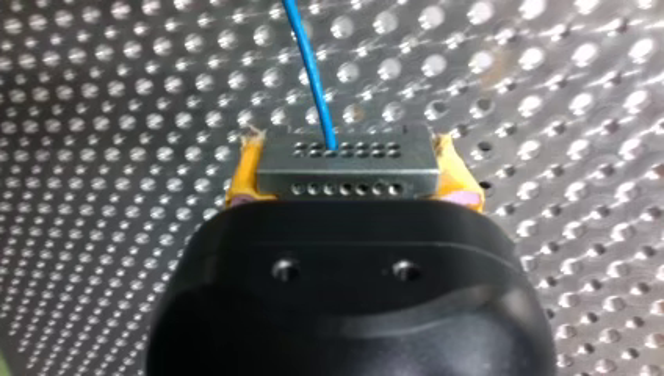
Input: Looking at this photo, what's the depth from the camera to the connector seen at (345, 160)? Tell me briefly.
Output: It's about 12.7 cm away.
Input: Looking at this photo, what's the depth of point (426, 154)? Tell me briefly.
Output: It's about 12.8 cm away.
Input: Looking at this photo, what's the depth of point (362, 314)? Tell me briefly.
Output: It's about 6.7 cm away.
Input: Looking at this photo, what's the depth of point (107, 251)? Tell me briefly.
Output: It's about 33.6 cm away.
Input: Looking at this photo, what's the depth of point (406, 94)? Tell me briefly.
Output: It's about 21.8 cm away.
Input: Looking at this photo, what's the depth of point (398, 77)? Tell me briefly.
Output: It's about 21.5 cm away.
